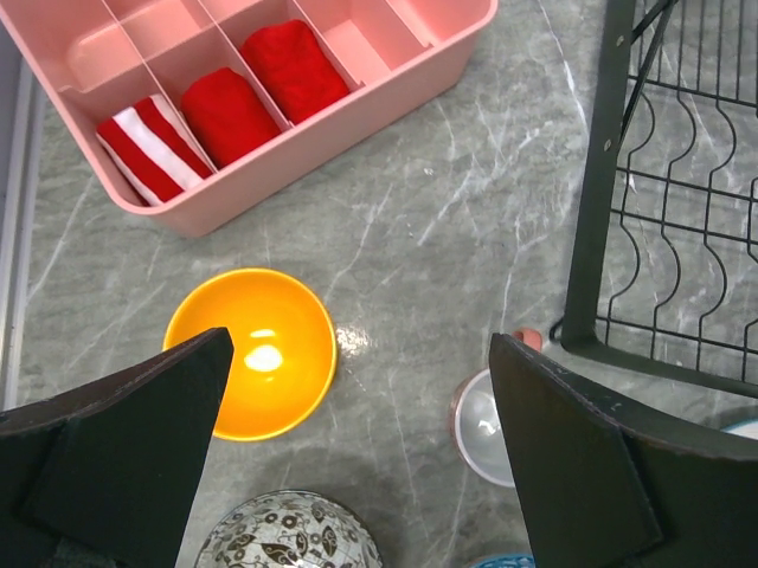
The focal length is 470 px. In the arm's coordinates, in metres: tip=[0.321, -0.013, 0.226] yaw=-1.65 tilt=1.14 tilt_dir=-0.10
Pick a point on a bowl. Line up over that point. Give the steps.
Bowl: at (251, 350)
Going straight down, the gripper lands at: (355, 382)
Offset right in the picture ≈ -0.077 m
Offset up in the picture ≈ 0.020 m
Picture right, in the arm's axes = (cos(yaw), sin(yaw)) = (cos(-1.65), sin(-1.65)) = (-0.079, -0.997)
Picture up, in the arm's axes = (-sin(yaw), cos(yaw)) = (0.997, -0.079)
Move = offset right × picture right + offset up × picture up = -0.077 × (-0.079, -0.997) + 0.020 × (0.997, -0.079) = (0.026, 0.075) m
New position = tip + move = (0.321, -0.013) + (0.026, 0.075) = (0.347, 0.062) m
Distance to move = √(0.026² + 0.075²) = 0.079 m
Lined up already (within 0.02 m)? 0.079 ≥ 0.02, so no
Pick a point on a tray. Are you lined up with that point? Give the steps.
Tray: at (296, 166)
Going straight down, the gripper lands at: (355, 382)
Offset right in the picture ≈ -0.051 m
Offset up in the picture ≈ 0.159 m
Picture right, in the arm's axes = (cos(yaw), sin(yaw)) = (cos(-1.65), sin(-1.65)) = (-0.079, -0.997)
Picture up, in the arm's axes = (-sin(yaw), cos(yaw)) = (0.997, -0.079)
Move = offset right × picture right + offset up × picture up = -0.051 × (-0.079, -0.997) + 0.159 × (0.997, -0.079) = (0.163, 0.038) m
New position = tip + move = (0.321, -0.013) + (0.163, 0.038) = (0.484, 0.025) m
Distance to move = √(0.163² + 0.038²) = 0.167 m
Lined up (within 0.02 m)? 0.167 ≥ 0.02, so no
